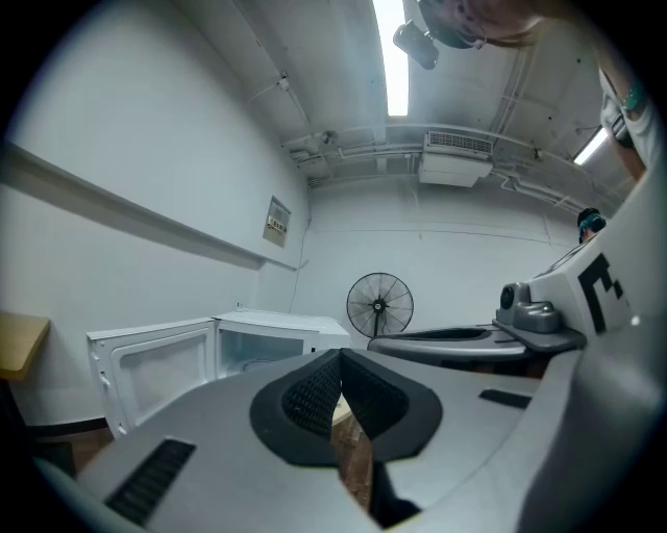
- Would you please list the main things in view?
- Gripper, open white appliance, fan, strip lights, pipes, people
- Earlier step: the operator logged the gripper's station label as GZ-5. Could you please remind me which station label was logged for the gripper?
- The logged station label was GZ-5.
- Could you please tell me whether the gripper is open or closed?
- It looks partly open.
- For this image, determine the depth of the point at column 267, row 344.
- 0.67 meters from the camera.
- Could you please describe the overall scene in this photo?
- The photo shows a white-walled room seen through a wide fisheye lens, with grey and black gripper parts in the foreground. A white box-shaped appliance stands with its door open on the left, and a round black fan is near the far wall. Pipes, bright strip lights and a white unit with a grille are overhead, and people are partly visible on the right.
